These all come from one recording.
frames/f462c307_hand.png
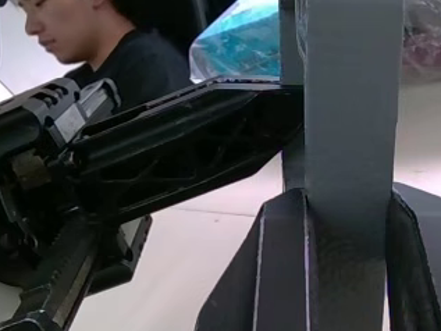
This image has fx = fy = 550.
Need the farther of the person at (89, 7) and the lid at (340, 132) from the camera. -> person
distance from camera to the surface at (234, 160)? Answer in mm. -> 158
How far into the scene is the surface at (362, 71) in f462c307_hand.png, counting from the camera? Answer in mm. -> 88
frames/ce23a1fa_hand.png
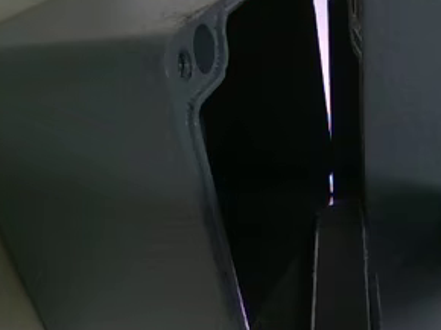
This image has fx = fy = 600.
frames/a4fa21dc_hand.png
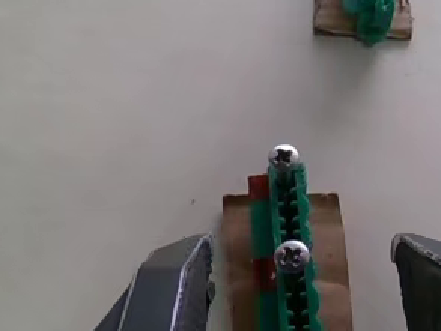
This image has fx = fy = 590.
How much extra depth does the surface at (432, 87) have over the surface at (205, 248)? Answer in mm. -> 53
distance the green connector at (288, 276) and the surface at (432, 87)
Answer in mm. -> 71
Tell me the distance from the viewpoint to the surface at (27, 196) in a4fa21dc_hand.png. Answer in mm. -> 138
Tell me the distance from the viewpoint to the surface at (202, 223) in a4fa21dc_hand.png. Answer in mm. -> 132
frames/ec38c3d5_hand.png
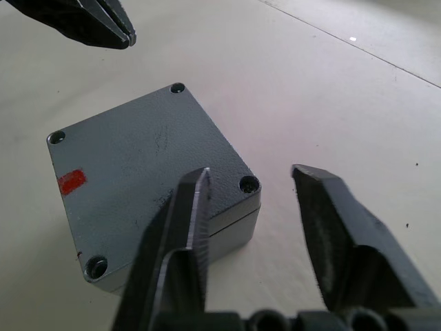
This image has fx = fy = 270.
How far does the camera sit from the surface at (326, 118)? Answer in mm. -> 197
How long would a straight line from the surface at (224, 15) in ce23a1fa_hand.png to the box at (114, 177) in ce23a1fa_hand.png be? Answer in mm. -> 29
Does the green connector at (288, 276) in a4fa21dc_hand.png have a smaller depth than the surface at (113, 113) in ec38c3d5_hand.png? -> yes
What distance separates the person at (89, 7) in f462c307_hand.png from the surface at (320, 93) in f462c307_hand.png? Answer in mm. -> 1026
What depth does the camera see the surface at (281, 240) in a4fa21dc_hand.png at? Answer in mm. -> 111
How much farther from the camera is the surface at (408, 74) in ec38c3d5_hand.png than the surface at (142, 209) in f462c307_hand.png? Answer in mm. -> 57
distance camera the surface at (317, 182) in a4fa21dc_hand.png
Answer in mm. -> 134
